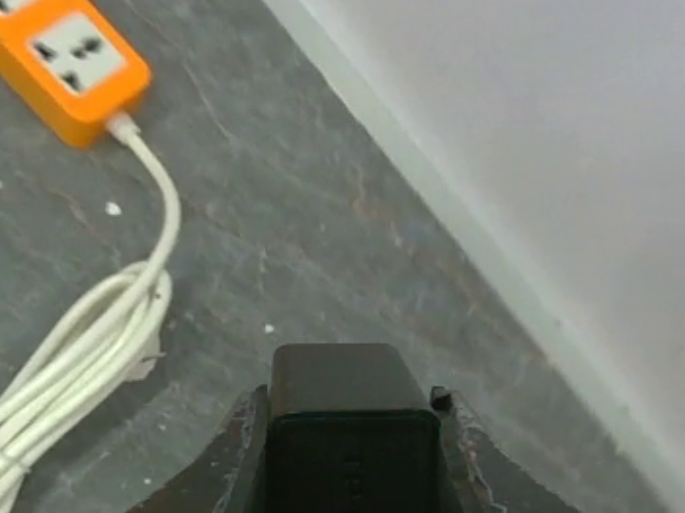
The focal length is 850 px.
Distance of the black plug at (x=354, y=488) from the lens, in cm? 12.2cm
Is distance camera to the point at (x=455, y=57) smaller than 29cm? no
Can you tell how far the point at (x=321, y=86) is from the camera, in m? 0.495m
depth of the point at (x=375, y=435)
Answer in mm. 121mm
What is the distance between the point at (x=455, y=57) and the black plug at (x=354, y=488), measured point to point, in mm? 366mm
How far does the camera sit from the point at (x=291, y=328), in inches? 17.1in
